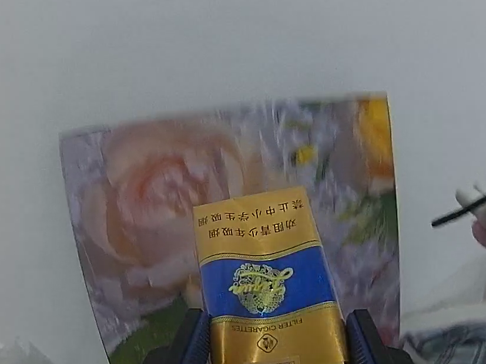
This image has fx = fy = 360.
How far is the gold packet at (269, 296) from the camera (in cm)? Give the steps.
Actual size ≈ 4.7 cm
Endpoints: (205, 304), (332, 289)
Apparent size = √((332 − 205)² + (304 − 289)²) = 128 px
Depth = focal length × actual size / apparent size = 360 × 4.7 / 128 = 13.2 cm
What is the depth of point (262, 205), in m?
0.155
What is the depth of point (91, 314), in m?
0.338
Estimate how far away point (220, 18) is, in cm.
28.2
